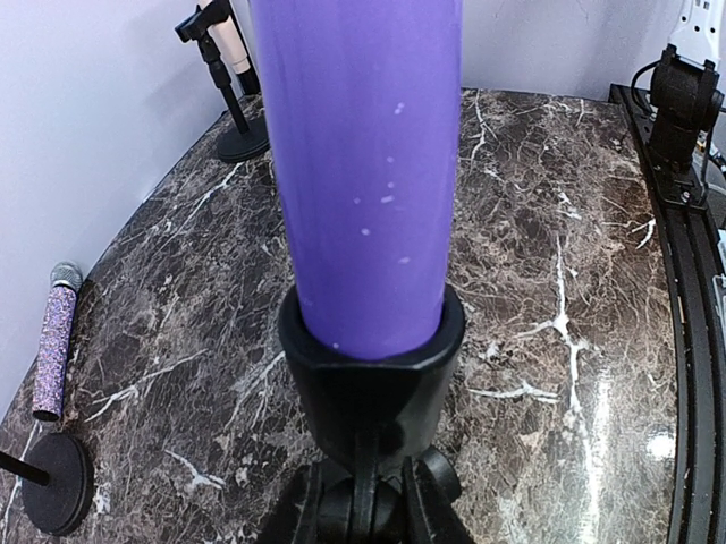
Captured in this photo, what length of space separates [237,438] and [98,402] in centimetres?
18.4

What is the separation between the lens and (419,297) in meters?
0.073

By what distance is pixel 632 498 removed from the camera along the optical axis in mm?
195

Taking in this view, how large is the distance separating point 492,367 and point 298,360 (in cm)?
24.7

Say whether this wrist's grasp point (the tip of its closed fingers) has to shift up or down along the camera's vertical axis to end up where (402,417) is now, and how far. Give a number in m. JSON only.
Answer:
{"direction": "up", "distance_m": 0.022}

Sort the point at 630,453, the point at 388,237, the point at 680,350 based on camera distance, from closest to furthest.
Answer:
the point at 388,237 → the point at 630,453 → the point at 680,350

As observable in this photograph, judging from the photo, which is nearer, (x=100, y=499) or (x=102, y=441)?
(x=100, y=499)

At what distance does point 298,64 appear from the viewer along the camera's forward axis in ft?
0.172

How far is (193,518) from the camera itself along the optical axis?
0.254 meters

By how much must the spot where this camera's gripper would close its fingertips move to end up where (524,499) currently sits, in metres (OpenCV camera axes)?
(0.116, 0.102, 0.128)

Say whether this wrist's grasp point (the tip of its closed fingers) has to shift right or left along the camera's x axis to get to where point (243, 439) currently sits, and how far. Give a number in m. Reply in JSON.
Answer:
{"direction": "left", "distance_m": 0.093}

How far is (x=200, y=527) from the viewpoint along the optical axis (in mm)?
249

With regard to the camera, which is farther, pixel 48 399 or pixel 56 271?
pixel 56 271

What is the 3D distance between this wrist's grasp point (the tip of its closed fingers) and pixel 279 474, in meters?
0.212

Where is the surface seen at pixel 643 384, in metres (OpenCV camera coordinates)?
(0.232, 0.089, 0.243)

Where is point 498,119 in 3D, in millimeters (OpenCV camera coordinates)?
(203, -216, 492)

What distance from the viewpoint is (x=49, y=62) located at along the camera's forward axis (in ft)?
1.201

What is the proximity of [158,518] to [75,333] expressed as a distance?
0.280 m

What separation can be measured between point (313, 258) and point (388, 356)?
0.082 ft

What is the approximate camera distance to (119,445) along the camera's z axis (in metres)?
0.305

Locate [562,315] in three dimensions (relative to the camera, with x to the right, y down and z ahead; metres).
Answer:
(0.178, 0.036, 0.299)

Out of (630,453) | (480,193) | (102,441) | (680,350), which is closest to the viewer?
(630,453)

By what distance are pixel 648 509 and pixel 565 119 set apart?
488 mm

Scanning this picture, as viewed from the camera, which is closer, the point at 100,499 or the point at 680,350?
the point at 680,350

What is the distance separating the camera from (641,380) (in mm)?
245

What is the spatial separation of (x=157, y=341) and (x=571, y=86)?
733mm

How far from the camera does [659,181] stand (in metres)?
0.350
